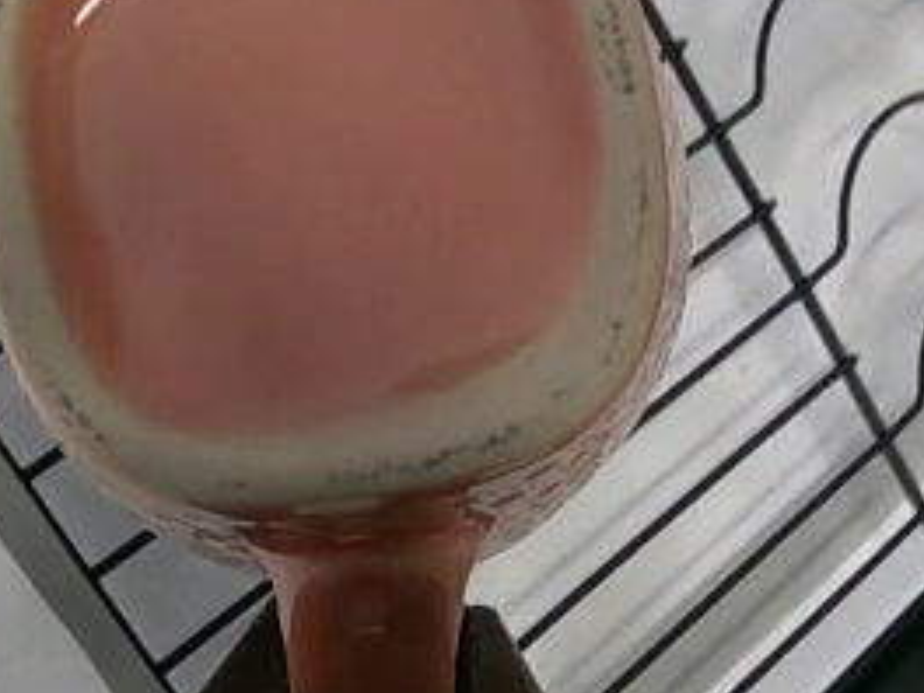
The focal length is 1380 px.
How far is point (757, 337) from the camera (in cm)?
27.5
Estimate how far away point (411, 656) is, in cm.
10.8
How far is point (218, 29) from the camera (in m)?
0.090
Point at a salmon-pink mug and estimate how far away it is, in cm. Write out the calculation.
Position in the image: (327, 166)
Edges: (46, 422), (683, 272)
Size in the image = √((683 - 46)² + (422 - 272)²) = 654 px
Real size ≈ 4.5 cm
Depth = focal length · real size / size in the image = 1380 · 4.5 / 654 = 9.5 cm
